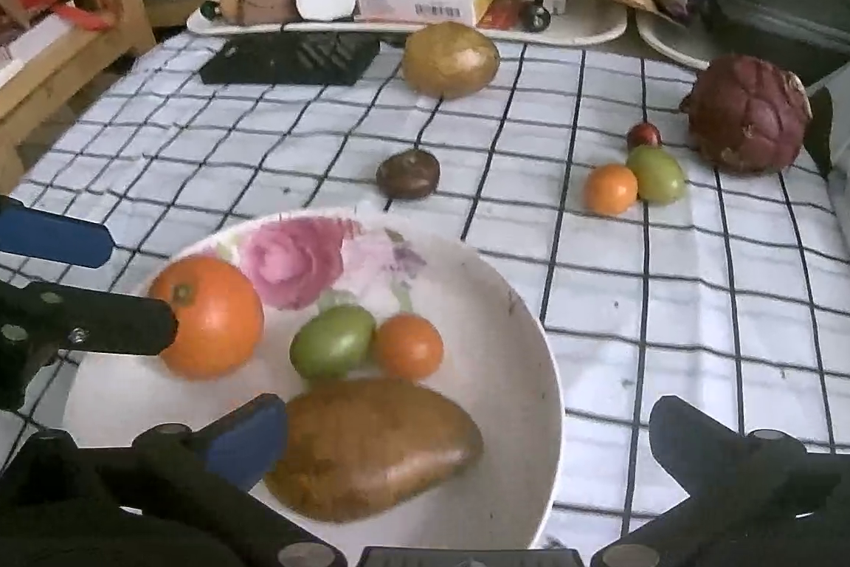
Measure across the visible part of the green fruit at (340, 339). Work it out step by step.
Actual size ≈ 3.9 cm
Edges: (296, 371), (373, 316)
Apparent size = √((373 − 296)² + (371 − 316)²) = 95 px
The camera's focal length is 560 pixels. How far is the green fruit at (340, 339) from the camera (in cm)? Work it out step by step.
Depth = focal length × actual size ÷ apparent size = 560 × 3.9 ÷ 95 = 23.0 cm
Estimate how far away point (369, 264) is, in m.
0.252
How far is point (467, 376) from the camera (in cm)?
21.8
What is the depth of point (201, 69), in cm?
40.6
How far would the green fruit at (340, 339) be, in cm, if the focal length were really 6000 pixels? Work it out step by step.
Depth = focal length × actual size ÷ apparent size = 6000 × 3.9 ÷ 95 = 246.3 cm
